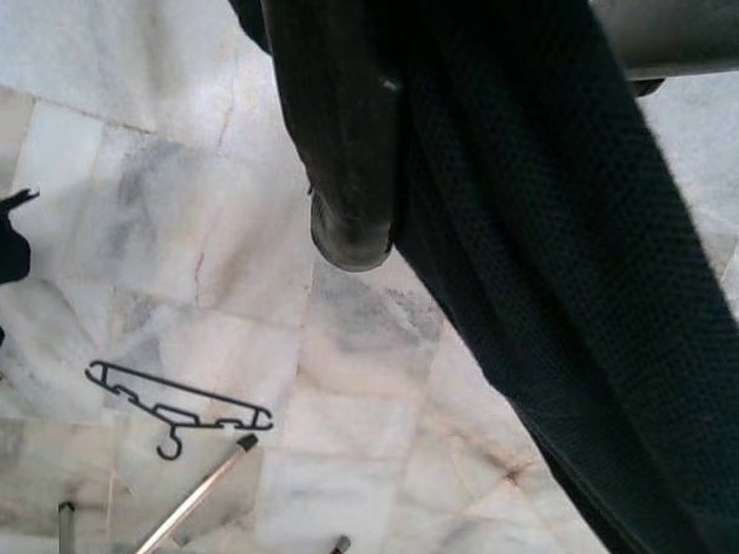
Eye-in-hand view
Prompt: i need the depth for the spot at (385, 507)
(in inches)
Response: 38.8

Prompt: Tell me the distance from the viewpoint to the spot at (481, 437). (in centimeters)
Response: 94.1

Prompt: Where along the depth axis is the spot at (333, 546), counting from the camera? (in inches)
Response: 40.1

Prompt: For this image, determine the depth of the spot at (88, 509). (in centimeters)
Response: 99.2

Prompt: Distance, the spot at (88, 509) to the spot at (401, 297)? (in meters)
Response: 0.805

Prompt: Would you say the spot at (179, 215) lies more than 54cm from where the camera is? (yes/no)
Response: Yes

